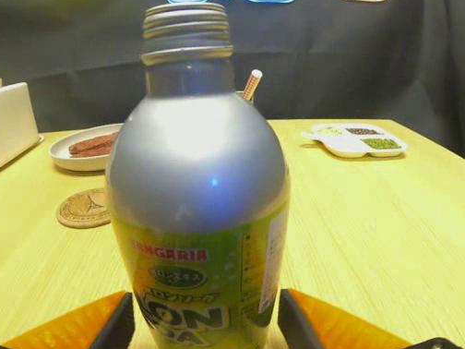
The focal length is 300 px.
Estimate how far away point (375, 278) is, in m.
0.208
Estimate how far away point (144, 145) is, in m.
0.091
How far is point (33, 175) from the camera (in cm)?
45.2
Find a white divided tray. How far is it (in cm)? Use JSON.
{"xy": [355, 139], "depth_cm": 47.3}
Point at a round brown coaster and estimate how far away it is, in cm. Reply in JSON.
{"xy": [84, 209], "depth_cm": 33.5}
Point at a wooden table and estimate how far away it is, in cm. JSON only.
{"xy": [421, 239], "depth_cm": 24.1}
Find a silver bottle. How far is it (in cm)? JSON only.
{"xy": [196, 202], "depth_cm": 8.6}
